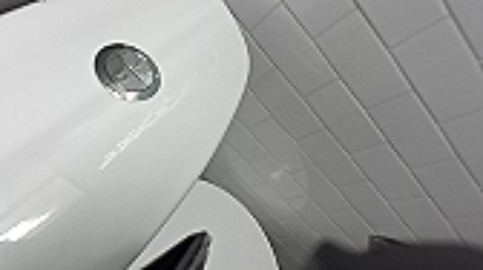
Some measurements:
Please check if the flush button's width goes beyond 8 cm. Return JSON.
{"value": false}
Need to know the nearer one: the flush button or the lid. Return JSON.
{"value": "flush button"}
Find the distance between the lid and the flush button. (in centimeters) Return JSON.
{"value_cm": 54.4}
